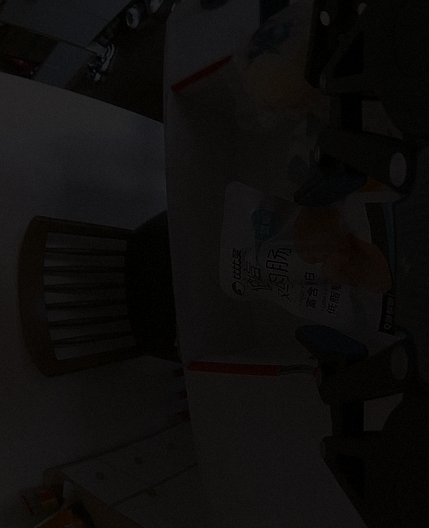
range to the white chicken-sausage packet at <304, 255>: 5.7 in
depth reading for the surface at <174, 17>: 18.7 in
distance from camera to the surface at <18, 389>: 29.6 in
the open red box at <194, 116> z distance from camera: 12.8 in
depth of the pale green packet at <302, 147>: 11.1 in
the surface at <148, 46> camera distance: 71.2 in
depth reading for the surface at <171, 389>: 46.4 in
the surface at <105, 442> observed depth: 36.0 in
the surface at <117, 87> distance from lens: 78.2 in
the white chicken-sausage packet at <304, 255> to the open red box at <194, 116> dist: 9.6 in
